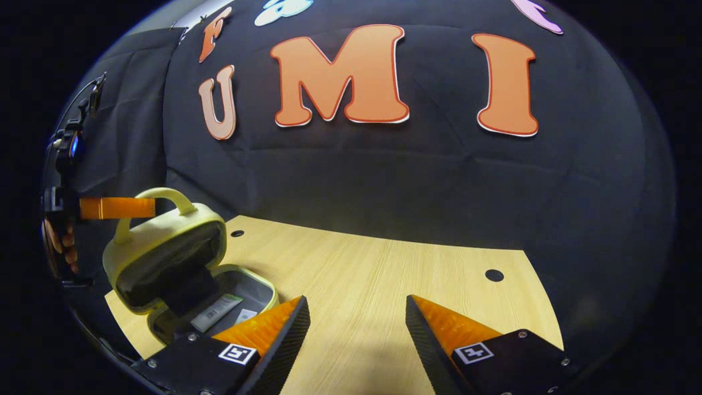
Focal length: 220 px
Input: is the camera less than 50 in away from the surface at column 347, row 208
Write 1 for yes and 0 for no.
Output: 1
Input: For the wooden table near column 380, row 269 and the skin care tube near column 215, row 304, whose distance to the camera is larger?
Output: The wooden table is farther.
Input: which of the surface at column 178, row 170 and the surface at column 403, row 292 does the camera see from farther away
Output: It would be the surface at column 178, row 170.
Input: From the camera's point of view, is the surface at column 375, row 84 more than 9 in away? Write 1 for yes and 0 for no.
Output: 1
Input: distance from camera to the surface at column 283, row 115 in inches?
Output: Approximately 23.1 in.
